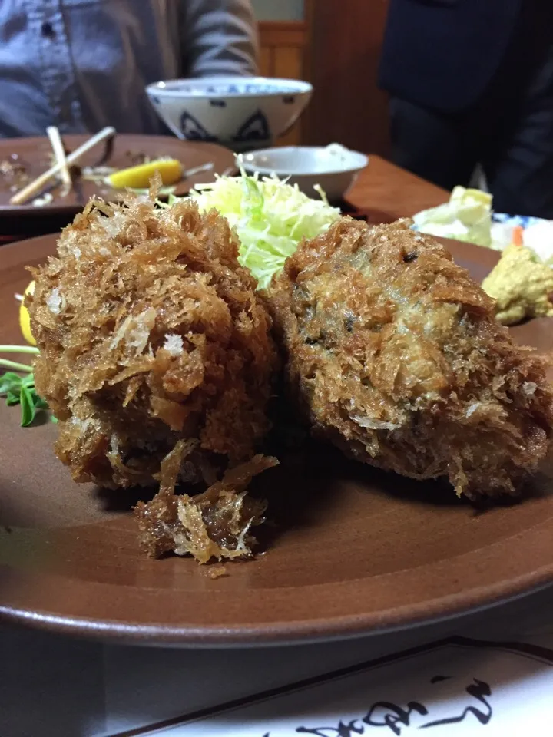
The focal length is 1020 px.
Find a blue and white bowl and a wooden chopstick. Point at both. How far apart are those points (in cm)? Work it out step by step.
Blue and white bowl: pixel (230, 109), depth ≈ 68.0 cm
Wooden chopstick: pixel (58, 166), depth ≈ 64.7 cm
Difference in the image plane ≈ 11.7 cm
Depth difference = 68.0 − 64.7 = 3.3 cm
Distance = √(difference in the image plane² + depth difference²) = √(11.7² + 3.3²) = 12.2 cm
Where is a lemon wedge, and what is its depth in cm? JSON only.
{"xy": [146, 174], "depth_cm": 63.7}
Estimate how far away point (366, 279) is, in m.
0.399
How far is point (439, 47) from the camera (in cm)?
86.3
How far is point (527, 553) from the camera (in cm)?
36.3
